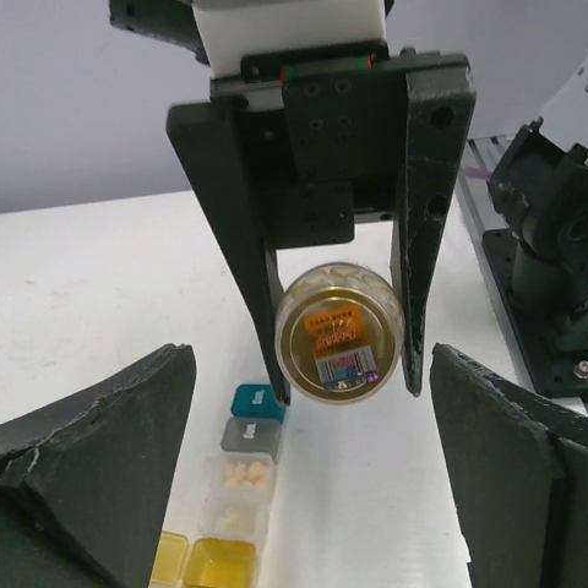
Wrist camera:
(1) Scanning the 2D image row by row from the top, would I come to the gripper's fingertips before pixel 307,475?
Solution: yes
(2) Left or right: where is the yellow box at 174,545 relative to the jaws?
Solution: left
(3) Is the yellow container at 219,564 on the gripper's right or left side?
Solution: left
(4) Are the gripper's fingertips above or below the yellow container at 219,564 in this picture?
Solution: above
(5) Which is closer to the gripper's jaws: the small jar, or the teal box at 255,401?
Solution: the small jar
